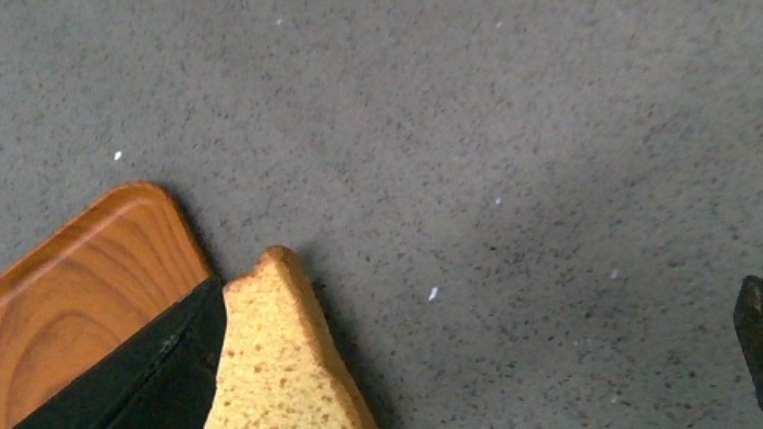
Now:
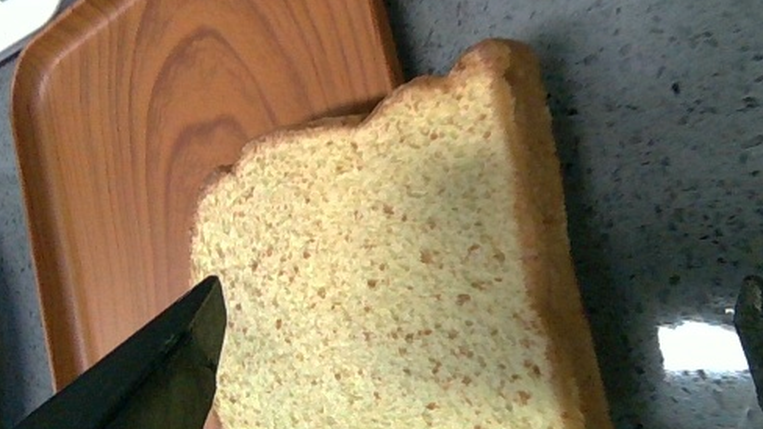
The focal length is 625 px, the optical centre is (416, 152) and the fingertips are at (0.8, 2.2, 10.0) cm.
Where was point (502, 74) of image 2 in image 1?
[280, 259]
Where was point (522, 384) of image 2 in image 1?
[323, 410]
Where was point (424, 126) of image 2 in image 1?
[244, 298]
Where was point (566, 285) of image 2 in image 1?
[334, 355]
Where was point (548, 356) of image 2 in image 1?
[332, 386]
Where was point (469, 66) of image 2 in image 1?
[263, 260]
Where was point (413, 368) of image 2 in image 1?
out of view
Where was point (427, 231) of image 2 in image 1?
[255, 354]
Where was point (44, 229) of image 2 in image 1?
out of view
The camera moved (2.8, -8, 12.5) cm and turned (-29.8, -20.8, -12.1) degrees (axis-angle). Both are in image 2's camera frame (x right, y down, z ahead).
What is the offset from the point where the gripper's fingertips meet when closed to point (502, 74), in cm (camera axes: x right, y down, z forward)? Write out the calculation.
Match in image 1: (280, 259)
Lens distortion: small
Corrected for the turn = (280, 259) rotated by (29.8, 20.8, 12.1) degrees = (529, -85)
Disparity in y = -85 − 74 = -159 px
Pixels from centre = -85 − 152 = -237 px
Depth = (focal length × move down − pixels from centre × move ahead) / disparity = (625 × (-8) − (-237) × 12.5) / (-159) = (-5000 − (-2962.5)) / (-159) = -2037.5 / (-159) = 12.8 cm
Right of the camera = (x − centre x) × depth / focal length = (502 − 416) × 12.8 / 625 = 1.8 cm
Down from the camera = (y − centre y) × depth / focal length = (74 − 152) × 12.8 / 625 = -1.6 cm
Offset = (right, down, depth) − fingertips = (1.8, -1.6, 12.8) − (0.8, 2.2, 10.0) = (1.0, -3.8, 2.8) cm
Would closing now pinch that exact spot? no
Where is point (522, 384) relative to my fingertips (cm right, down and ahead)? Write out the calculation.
Match in image 1: (323, 410)
Lens distortion: small
Corrected for the turn = (323, 410) rotated by (29.8, 20.8, 12.1) degrees = (540, 71)
Disparity in y = 71 − 384 = -313 px
Pixels from centre = 71 − 152 = -81 px
Depth = (focal length × move down − pixels from centre × move ahead) / disparity = (625 × (-8) − (-81) × 12.5) / (-313) = (-5000 − (-1012.5)) / (-313) = -3987.5 / (-313) = 12.7 cm
Right of the camera = (x − centre x) × depth / focal length = (522 − 416) × 12.7 / 625 = 2.2 cm
Down from the camera = (y − centre y) × depth / focal length = (384 − 152) × 12.7 / 625 = 4.7 cm
Offset = (right, down, depth) − fingertips = (2.2, 4.7, 12.7) − (0.8, 2.2, 10.0) = (1.4, 2.5, 2.7) cm
Would closing now pinch that exact spot? no
